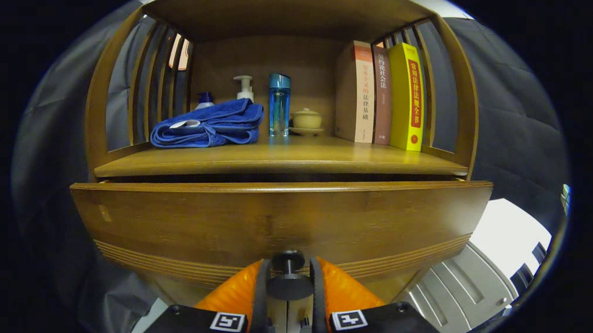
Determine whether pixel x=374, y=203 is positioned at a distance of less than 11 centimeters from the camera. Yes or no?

No.

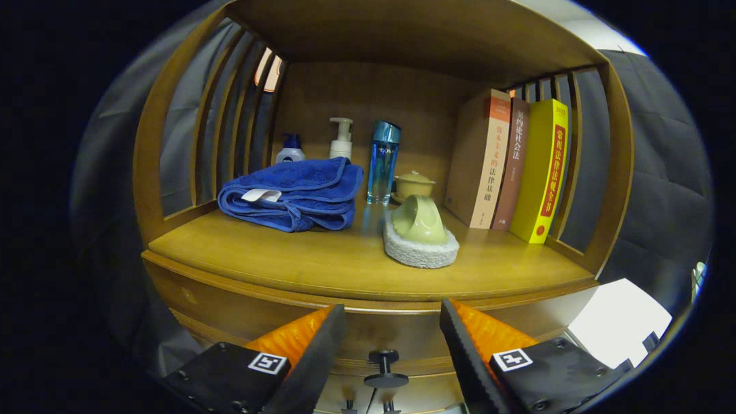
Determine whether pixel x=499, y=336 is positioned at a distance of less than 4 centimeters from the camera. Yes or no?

No.

